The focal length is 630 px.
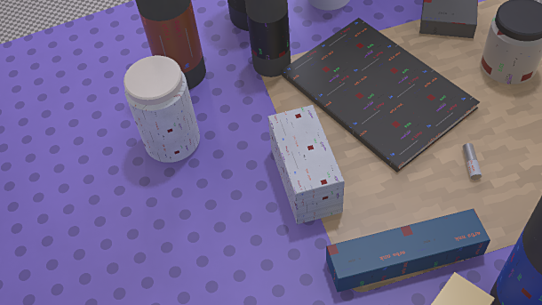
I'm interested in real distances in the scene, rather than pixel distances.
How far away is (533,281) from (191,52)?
1.781 feet

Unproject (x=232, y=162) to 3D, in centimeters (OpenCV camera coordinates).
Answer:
(-5.5, 1.4, 89.8)

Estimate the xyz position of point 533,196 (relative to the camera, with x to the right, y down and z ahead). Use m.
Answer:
(0.336, 0.055, 0.839)

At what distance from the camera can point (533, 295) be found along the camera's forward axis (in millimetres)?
650

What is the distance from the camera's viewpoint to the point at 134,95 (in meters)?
0.790

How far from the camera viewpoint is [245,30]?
104.5 centimetres

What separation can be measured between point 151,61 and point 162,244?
0.240 meters

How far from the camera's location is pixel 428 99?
36.27 inches

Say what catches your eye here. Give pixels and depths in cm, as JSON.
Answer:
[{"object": "bottle", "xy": [267, 12], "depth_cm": 87.0}, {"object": "book", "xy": [379, 92], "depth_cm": 93.3}, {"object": "box", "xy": [306, 164], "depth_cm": 79.3}, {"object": "jar", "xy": [516, 41], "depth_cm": 87.4}]

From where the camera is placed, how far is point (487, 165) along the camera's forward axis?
86.9 centimetres

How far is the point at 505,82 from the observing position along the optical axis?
3.072 ft

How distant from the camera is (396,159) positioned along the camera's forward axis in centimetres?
86.6

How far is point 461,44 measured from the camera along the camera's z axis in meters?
0.996

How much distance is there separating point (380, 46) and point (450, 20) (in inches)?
4.41
